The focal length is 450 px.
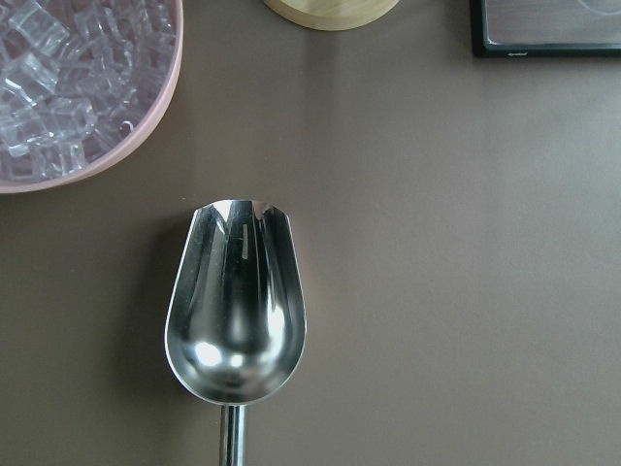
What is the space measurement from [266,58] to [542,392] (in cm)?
36.0

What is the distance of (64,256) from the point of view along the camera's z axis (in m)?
0.345

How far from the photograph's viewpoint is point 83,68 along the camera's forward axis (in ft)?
0.975

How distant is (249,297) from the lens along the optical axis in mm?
334

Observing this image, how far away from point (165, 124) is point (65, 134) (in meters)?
0.087

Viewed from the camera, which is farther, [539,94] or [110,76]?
[539,94]

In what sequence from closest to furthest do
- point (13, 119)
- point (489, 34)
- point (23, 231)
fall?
1. point (13, 119)
2. point (23, 231)
3. point (489, 34)

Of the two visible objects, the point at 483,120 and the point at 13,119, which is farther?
the point at 483,120

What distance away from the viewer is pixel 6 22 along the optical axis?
0.291 meters

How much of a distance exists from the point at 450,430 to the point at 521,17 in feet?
1.145

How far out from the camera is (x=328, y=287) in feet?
1.192

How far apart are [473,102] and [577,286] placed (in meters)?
0.180

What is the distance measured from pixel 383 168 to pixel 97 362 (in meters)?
0.272

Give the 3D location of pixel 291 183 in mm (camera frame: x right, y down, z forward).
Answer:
(-16, -38, 362)

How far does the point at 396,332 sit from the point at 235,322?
0.131m

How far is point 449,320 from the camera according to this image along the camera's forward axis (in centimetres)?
37.1

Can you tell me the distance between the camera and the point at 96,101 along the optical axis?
0.290 metres

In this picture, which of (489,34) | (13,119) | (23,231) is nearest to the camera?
(13,119)

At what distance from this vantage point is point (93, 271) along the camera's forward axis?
0.346 metres

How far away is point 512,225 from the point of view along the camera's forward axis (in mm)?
378

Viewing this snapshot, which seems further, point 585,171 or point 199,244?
point 585,171

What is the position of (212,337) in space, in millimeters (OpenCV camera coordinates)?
(-72, 77, 326)

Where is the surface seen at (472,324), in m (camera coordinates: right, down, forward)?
(0.133, 0.077, 0.373)
